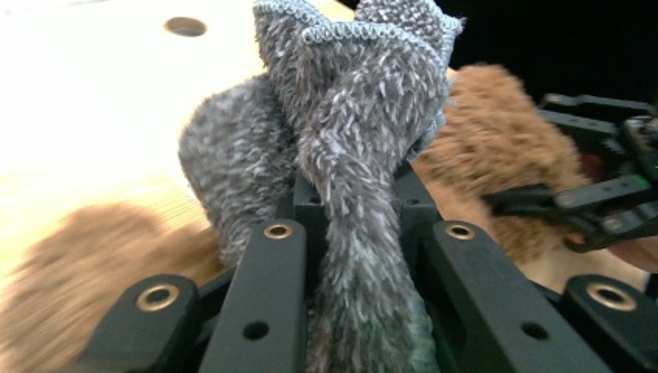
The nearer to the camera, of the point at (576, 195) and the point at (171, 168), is the point at (576, 195).
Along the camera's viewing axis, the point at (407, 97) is 93 millimeters out.
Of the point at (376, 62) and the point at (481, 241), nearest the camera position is the point at (481, 241).
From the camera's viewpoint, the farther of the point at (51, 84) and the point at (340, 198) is the point at (51, 84).
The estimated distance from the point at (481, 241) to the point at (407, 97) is 44 millimeters.
